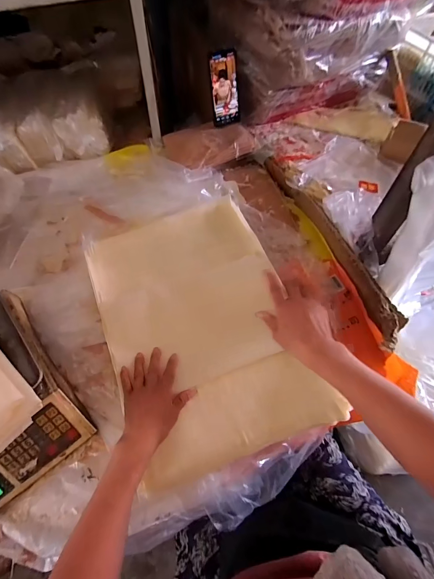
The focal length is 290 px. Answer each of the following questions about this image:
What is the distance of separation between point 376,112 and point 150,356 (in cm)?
92.9

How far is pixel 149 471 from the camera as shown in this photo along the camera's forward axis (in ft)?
1.335

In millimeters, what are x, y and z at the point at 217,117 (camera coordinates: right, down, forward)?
(-6, -465, 832)

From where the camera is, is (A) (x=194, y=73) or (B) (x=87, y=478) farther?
(A) (x=194, y=73)

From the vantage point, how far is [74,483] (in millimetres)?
397

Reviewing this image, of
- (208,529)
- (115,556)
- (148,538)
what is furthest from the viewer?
(208,529)

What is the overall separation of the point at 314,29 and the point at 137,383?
0.825m

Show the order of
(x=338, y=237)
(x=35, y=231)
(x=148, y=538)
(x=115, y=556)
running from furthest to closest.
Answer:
(x=35, y=231)
(x=338, y=237)
(x=148, y=538)
(x=115, y=556)

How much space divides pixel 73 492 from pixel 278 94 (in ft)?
3.165

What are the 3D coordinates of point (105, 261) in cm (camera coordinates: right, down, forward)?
(-23.6, -5.5, 58.2)

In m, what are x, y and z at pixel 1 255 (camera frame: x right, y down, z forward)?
(-0.518, -0.080, 0.648)

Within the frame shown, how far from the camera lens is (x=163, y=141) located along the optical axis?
841 mm

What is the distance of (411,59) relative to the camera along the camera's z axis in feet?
3.246

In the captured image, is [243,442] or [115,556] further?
[243,442]

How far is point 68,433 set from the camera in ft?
1.378

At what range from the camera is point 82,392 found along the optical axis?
0.491 metres

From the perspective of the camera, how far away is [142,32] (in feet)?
2.109

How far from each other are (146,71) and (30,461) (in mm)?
829

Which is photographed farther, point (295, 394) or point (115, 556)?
point (295, 394)

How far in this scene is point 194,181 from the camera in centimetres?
72.3

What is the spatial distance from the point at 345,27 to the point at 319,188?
1.199 feet

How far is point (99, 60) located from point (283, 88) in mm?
630

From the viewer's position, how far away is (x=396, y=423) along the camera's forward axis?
1.099 ft
